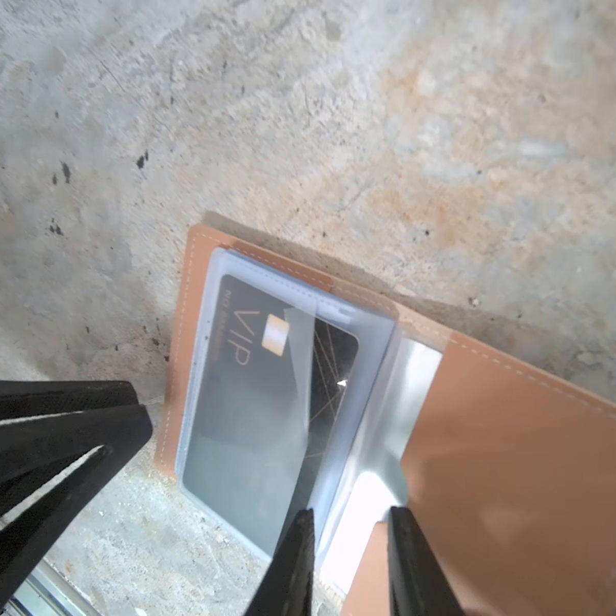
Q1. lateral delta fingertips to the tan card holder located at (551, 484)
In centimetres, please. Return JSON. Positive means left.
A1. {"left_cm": -5.4}

